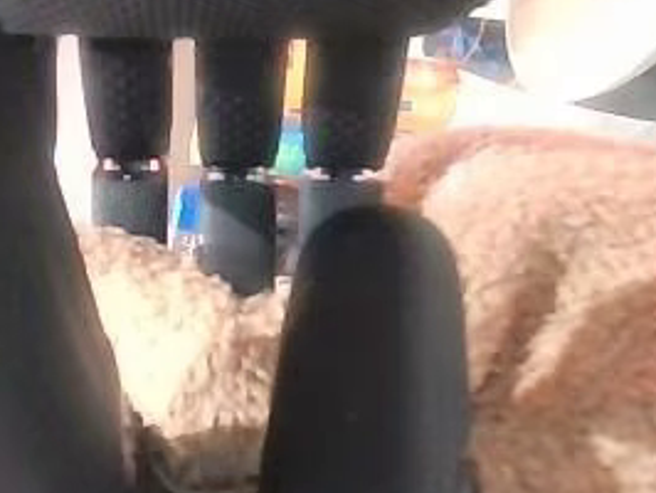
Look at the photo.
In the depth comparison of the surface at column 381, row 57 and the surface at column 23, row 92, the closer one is the surface at column 23, row 92.
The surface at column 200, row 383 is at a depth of 0.08 metres.
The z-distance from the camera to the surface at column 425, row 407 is 0.08 metres.
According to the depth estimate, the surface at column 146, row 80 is 0.13 metres from the camera.
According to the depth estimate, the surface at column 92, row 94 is 0.13 metres from the camera.
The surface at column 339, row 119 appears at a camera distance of 0.12 metres.
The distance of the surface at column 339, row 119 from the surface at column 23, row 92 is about 0.07 metres.
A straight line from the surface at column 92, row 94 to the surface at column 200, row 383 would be 0.07 metres long.
